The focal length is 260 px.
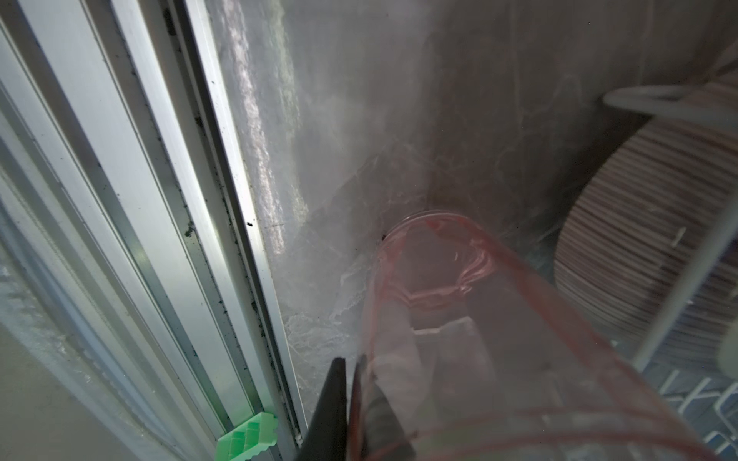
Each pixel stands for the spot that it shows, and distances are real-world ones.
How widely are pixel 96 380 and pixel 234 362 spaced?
3.61 inches

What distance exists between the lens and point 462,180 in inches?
4.75

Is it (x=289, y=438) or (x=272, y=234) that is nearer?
(x=272, y=234)

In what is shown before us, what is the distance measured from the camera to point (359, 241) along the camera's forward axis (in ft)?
0.439

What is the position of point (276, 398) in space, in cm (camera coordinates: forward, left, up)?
(20.3, 6.6, -12.9)

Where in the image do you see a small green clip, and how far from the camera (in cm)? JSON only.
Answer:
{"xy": [247, 439], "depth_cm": 20.1}

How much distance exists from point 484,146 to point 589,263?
58 millimetres

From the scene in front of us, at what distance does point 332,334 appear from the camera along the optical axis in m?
0.166

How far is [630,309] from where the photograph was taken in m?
0.089

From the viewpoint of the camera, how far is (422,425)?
0.063m

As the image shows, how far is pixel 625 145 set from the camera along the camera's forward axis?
88mm

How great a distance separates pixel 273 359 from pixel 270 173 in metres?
0.134

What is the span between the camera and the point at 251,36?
9.2 cm

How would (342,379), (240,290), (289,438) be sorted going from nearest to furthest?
1. (342,379)
2. (240,290)
3. (289,438)

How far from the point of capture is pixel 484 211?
5.07 inches

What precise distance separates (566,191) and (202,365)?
0.239 m

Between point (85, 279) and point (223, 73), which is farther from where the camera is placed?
point (85, 279)

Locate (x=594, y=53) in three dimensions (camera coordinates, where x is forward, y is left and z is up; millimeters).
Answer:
(98, -89, 60)

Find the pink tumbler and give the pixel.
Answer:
(479, 319)
